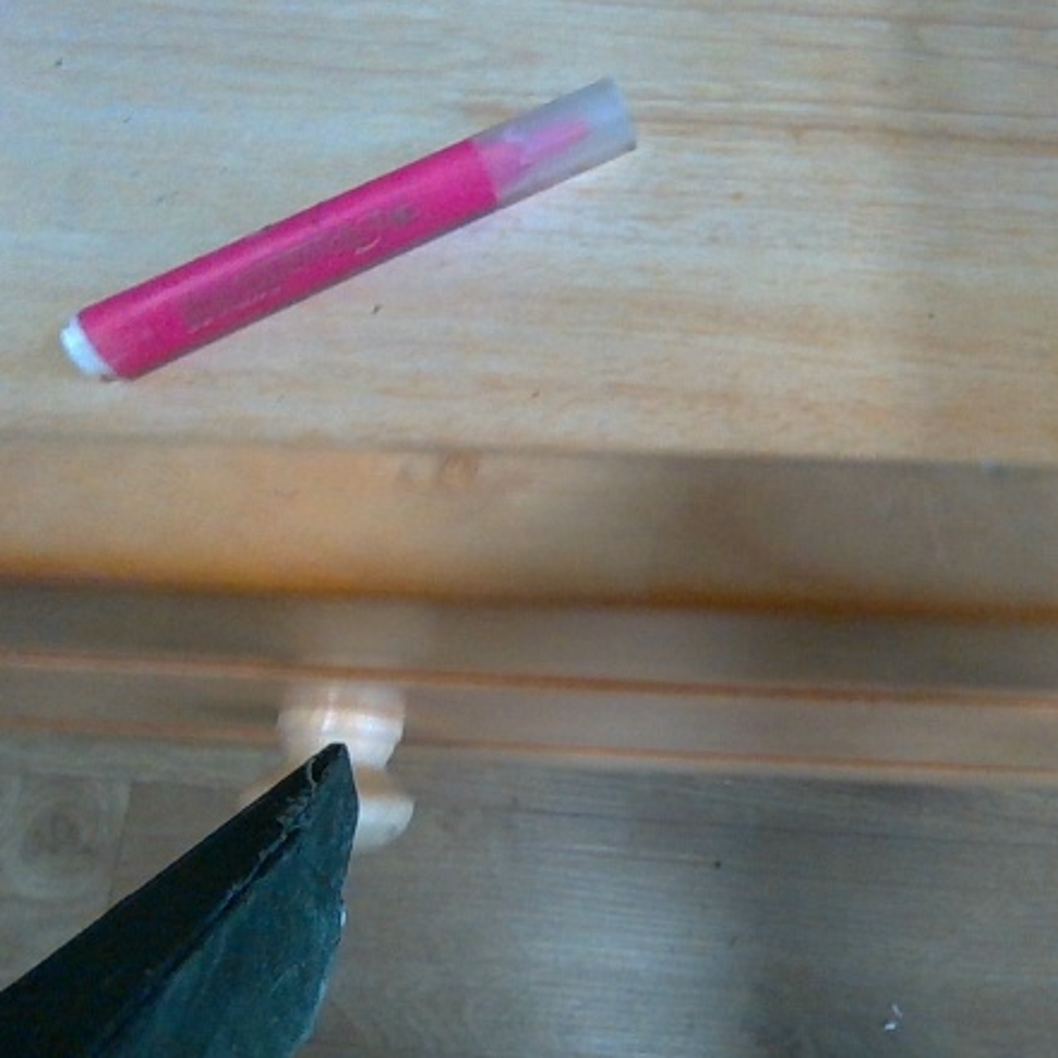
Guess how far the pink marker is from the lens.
7.8 inches

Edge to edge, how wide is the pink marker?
0.6 inches

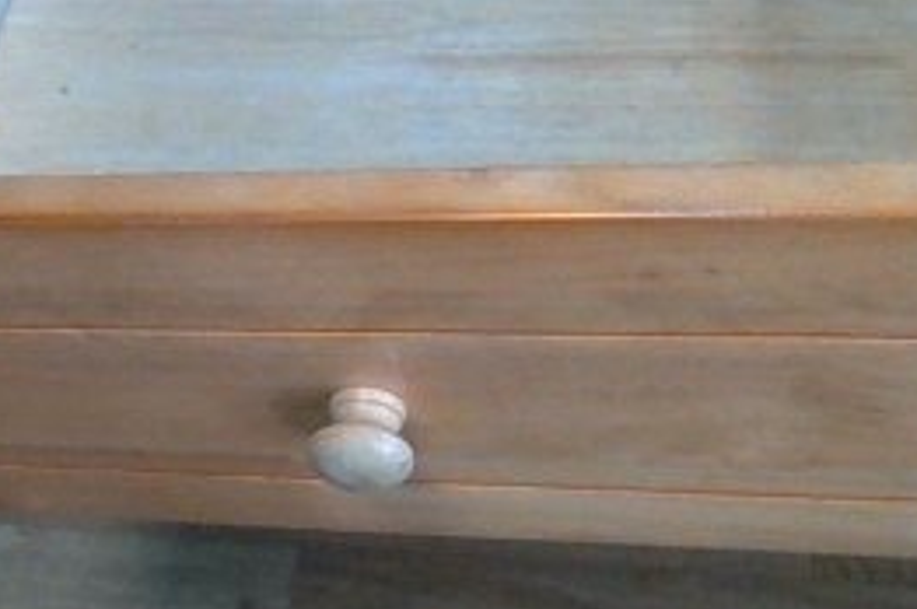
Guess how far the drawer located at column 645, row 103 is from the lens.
16.7 inches

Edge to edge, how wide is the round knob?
0.8 inches

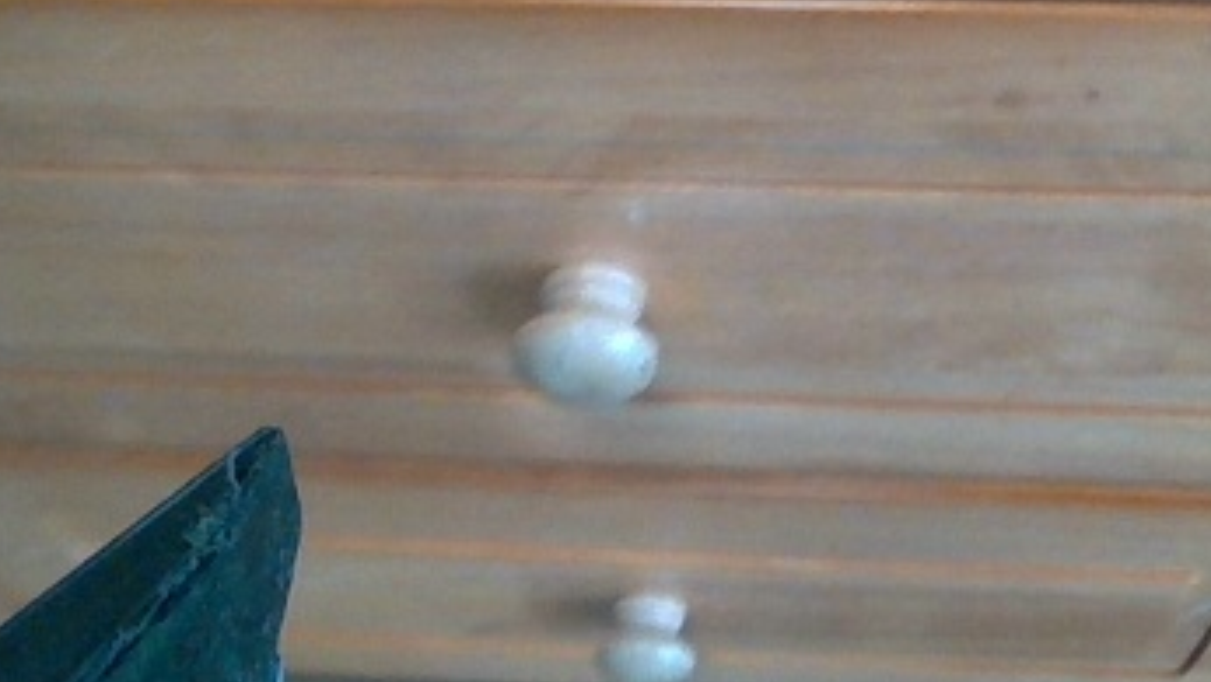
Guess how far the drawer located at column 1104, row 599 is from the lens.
13.5 inches

